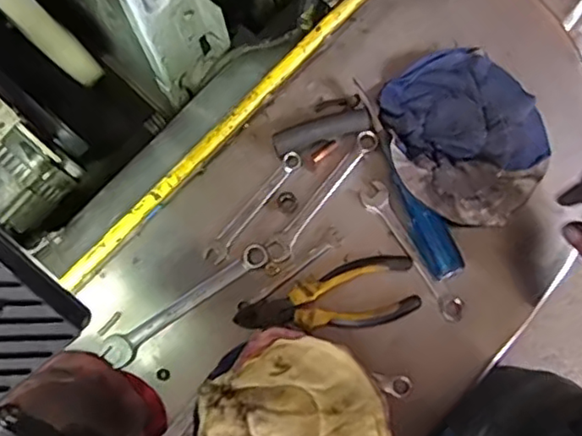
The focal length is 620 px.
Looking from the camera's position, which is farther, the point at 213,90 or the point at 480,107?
the point at 213,90

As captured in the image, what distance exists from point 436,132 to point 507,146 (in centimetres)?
6.6

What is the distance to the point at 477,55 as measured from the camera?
587mm

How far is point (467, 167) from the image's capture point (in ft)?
1.805

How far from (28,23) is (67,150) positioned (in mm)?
202

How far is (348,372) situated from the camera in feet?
1.701

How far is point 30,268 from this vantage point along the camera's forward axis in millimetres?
361

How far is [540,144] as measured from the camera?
56.9cm

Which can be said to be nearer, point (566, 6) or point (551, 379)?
point (551, 379)

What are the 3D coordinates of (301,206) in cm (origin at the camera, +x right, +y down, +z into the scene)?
(1.0, -1.1, 56.7)

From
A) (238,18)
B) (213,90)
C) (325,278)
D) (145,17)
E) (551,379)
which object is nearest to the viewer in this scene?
(325,278)

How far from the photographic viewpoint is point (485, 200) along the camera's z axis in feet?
1.827

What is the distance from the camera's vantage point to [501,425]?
63.5cm

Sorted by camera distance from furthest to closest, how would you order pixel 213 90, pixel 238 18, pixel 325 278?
pixel 238 18
pixel 213 90
pixel 325 278

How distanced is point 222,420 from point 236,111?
28.1cm

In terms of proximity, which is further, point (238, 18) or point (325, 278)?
point (238, 18)

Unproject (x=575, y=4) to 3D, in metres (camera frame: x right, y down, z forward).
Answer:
(0.425, -0.319, 0.917)

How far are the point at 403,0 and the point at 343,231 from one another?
246mm

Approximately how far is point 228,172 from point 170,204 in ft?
0.204

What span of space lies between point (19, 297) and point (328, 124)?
326 mm

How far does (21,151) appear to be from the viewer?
0.797 m

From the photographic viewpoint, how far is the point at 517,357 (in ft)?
4.549

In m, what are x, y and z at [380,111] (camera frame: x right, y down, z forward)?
(0.084, -0.100, 0.577)
